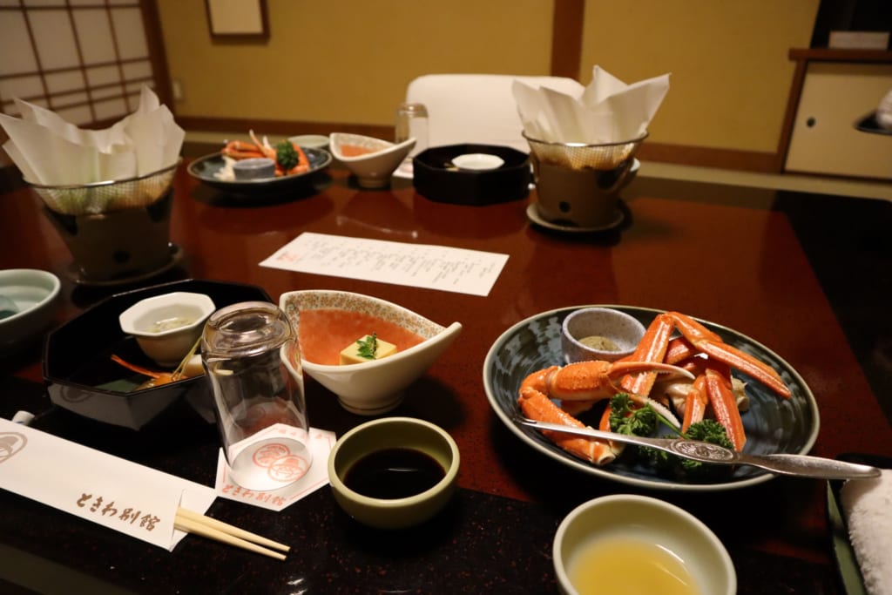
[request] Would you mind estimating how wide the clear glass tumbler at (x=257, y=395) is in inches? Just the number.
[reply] 2.0
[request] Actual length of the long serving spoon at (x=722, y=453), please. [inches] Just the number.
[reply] 7.2
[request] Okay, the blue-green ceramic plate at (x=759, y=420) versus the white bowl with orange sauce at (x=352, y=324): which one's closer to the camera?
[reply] blue-green ceramic plate
